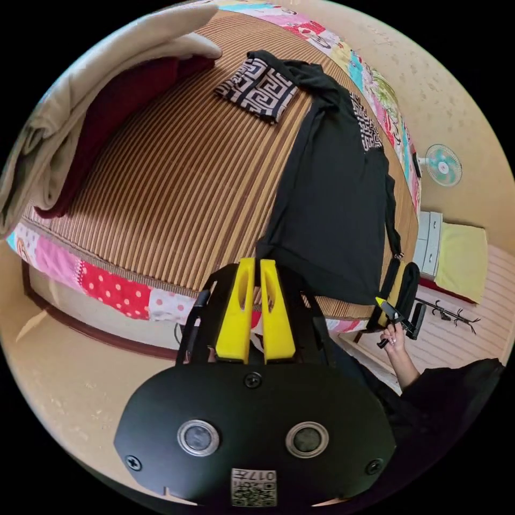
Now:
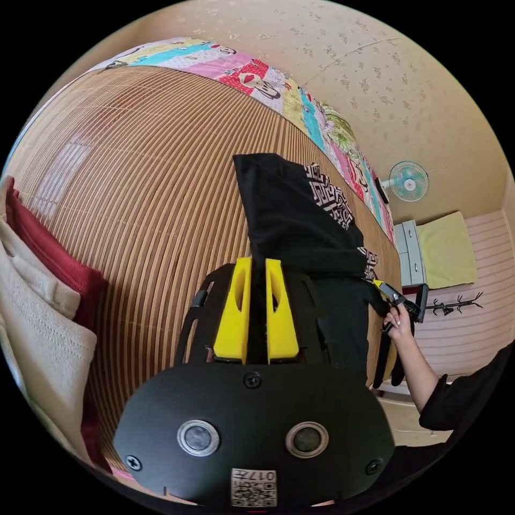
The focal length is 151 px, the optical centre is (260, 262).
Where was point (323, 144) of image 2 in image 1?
[363, 90]
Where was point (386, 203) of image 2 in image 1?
[418, 176]
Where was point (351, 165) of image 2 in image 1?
[388, 119]
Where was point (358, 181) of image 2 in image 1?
[391, 132]
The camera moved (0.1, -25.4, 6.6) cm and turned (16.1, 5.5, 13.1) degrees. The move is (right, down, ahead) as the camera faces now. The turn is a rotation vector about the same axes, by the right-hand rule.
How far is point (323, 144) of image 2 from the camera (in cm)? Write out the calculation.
Match in image 1: (363, 90)
Lens distortion: too large to triangulate
Depth by eye ≈ 42.1 cm
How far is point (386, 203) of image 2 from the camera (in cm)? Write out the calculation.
Match in image 1: (418, 176)
Lens distortion: too large to triangulate
Depth by eye ≈ 92.8 cm
